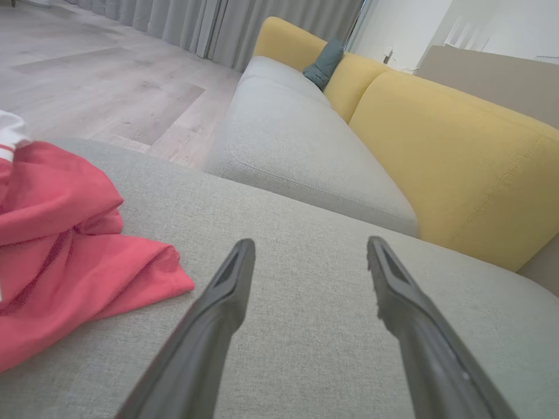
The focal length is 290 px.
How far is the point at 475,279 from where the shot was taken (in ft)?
1.490

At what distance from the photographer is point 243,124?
30.91 inches

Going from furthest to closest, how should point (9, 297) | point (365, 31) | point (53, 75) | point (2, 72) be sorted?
point (365, 31), point (53, 75), point (2, 72), point (9, 297)

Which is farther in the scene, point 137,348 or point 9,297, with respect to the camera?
point 137,348

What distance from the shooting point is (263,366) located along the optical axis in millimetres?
212

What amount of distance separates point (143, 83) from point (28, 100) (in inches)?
29.91

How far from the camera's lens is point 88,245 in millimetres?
229

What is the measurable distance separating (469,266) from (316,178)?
365 mm

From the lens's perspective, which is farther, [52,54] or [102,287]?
[52,54]

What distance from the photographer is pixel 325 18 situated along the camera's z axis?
3.223 metres

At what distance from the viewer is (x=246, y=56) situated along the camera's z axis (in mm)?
3400

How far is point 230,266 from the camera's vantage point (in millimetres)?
95

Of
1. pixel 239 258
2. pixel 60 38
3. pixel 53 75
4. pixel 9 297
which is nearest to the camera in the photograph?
pixel 239 258

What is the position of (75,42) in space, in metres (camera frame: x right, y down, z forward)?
(-1.355, -1.119, 2.016)

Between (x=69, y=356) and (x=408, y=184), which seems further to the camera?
(x=408, y=184)

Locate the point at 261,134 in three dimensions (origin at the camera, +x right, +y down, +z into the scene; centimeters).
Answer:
(-4.3, -18.8, 72.8)

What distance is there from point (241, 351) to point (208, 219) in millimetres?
165

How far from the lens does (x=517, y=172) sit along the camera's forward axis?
0.590m

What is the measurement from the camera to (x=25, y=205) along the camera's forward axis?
18.9 centimetres

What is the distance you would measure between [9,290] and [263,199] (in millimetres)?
310

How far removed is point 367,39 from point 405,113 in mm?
2062

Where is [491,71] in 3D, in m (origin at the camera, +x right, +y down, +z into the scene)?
(0.879, -0.581, 1.100)

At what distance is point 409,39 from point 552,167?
171.5 centimetres
